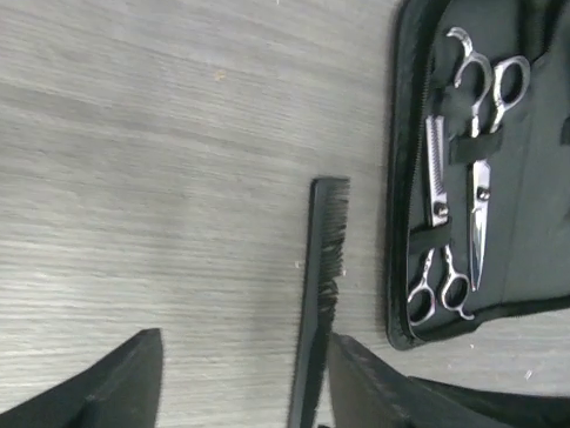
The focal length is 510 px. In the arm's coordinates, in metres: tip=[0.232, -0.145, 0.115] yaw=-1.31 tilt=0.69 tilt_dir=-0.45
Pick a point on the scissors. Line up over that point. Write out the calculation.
Scissors: pixel (493, 73)
Spot straight below the gripper: (140, 249)
Offset right in the image ~ 0.206 m
Offset up in the image ~ 0.077 m
Image right, in the arm's axes = (cos(yaw), sin(yaw)) = (cos(-1.31), sin(-1.31)) = (0.258, -0.966)
Image up, in the arm's axes = (-sin(yaw), cos(yaw)) = (0.966, 0.258)
Move = offset right * image right + offset up * image up = 0.206 * (0.258, -0.966) + 0.077 * (0.966, 0.258) = (0.128, -0.179) m
Target = tip + move = (0.232, -0.145) + (0.128, -0.179) = (0.360, -0.324) m
Length of the move = sqrt(0.128**2 + (-0.179)**2) = 0.220 m
Lined up to begin with (within 0.02 m)? 0.220 >= 0.02, so no
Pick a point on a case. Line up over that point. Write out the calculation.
Case: pixel (569, 152)
Spot straight below the gripper: (140, 249)
Offset right in the image ~ 0.282 m
Offset up in the image ~ 0.030 m
Image right, in the arm's axes = (cos(yaw), sin(yaw)) = (cos(-1.31), sin(-1.31)) = (0.258, -0.966)
Image up, in the arm's axes = (-sin(yaw), cos(yaw)) = (0.966, 0.258)
Move = offset right * image right + offset up * image up = 0.282 * (0.258, -0.966) + 0.030 * (0.966, 0.258) = (0.102, -0.265) m
Target = tip + move = (0.232, -0.145) + (0.102, -0.265) = (0.334, -0.410) m
Length of the move = sqrt(0.102**2 + (-0.265)**2) = 0.284 m
Lined up to begin with (within 0.02 m)? 0.284 >= 0.02, so no
